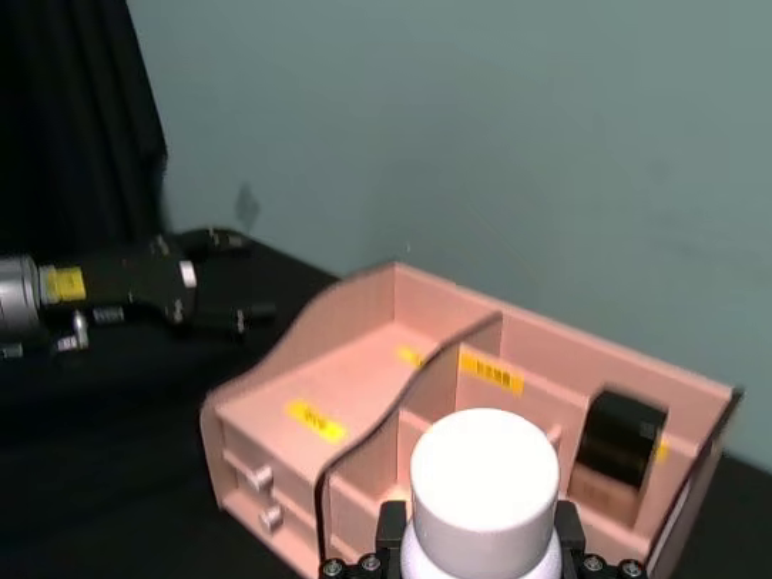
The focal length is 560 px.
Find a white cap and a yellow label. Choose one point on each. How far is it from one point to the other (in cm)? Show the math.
White cap: pixel (486, 474), depth ≈ 12.7 cm
Yellow label: pixel (473, 364), depth ≈ 36.9 cm
Difference in the image plane ≈ 1.7 cm
Depth difference = 36.9 - 12.7 = 24.2 cm
Distance = √(difference in the image plane² + depth difference²) = √(1.7² + 24.2²) = 24.3 cm
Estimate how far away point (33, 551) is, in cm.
35.8
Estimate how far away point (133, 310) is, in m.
0.39
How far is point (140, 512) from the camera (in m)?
0.39
